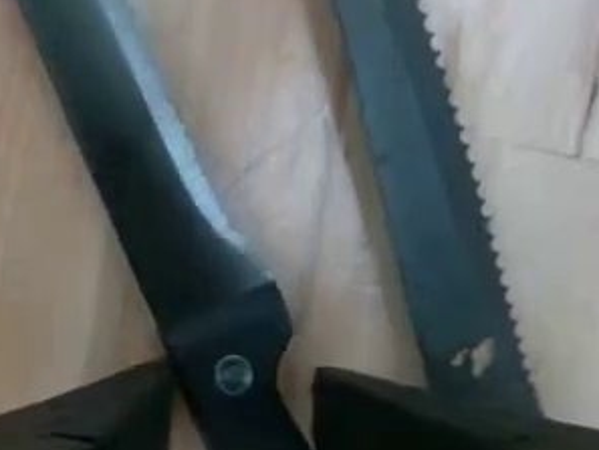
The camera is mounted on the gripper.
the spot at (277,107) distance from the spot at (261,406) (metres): 0.045
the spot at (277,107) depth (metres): 0.104
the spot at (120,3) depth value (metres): 0.093
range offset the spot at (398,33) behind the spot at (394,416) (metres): 0.026
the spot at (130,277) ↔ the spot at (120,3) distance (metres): 0.040
